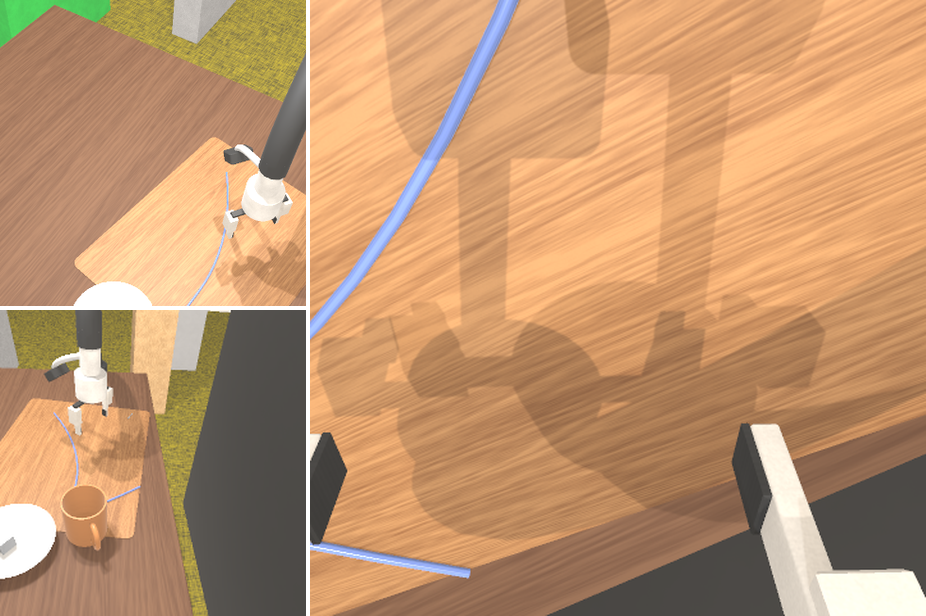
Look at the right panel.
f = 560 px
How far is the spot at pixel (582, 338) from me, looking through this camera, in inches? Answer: It's 8 inches away.
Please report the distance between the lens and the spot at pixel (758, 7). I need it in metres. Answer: Looks like 0.15 metres.
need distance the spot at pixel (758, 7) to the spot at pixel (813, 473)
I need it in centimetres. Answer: Estimated: 21 centimetres.
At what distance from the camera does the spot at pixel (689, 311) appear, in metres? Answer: Somewhere near 0.21 metres.
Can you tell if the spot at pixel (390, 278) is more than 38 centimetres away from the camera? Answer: nope
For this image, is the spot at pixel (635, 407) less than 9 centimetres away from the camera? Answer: nope
